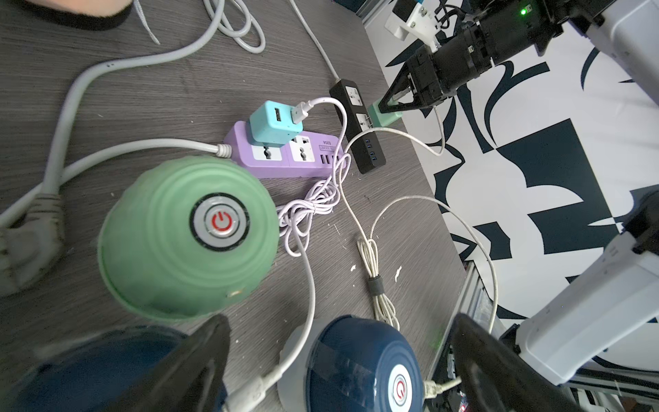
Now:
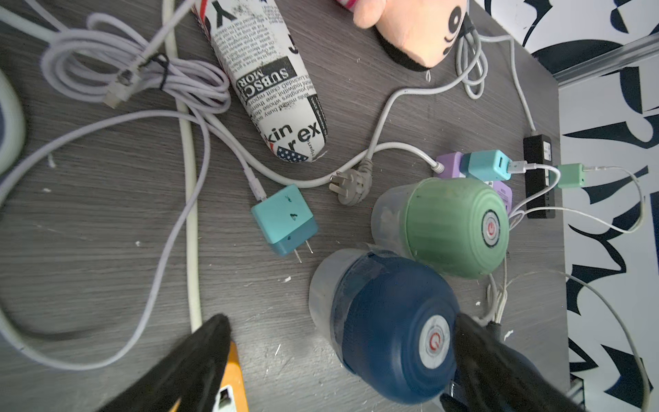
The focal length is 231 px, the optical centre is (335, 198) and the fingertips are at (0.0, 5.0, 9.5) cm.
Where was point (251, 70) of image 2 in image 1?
out of view
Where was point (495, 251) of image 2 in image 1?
[244, 250]
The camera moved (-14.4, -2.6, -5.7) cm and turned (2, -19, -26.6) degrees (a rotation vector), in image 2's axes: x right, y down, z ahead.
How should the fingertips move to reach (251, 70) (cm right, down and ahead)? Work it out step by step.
Same point in image 1: out of view, so can't triangulate
Depth by eye ≈ 16.8 cm
Right of the camera ≈ -6.1 cm
Down from the camera ≈ -8.7 cm
Offset = (right, down, depth) - fingertips = (-6.1, -8.7, 16.8) - (0.0, 5.0, 9.5) = (-6.1, -13.7, 7.3) cm
Would closing now pinch that exact spot? no
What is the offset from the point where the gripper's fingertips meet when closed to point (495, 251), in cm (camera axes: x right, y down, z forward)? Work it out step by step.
Same point in image 1: (244, 250)
Lens distortion: small
With the camera's turn undone = (244, 250) rotated by (-2, 19, 26.6) degrees = (308, 228)
Parallax in x = 308 - 495 = -187 px
Pixels from centre = 308 - 335 = -27 px
Depth = (focal length * move right - pixels from centre * move ahead) / parallax = (231 * (-14.4) - (-27) * (-5.7)) / (-187) = (-3326.4 - 153.9) / (-187) = -3480.3 / (-187) = 18.6 cm
Right of the camera ≈ 12.9 cm
Down from the camera ≈ 4.0 cm
Offset = (right, down, depth) - fingertips = (12.9, 4.0, 18.6) - (0.0, 5.0, 9.5) = (12.9, -1.0, 9.1) cm
Would closing now pinch that exact spot? no
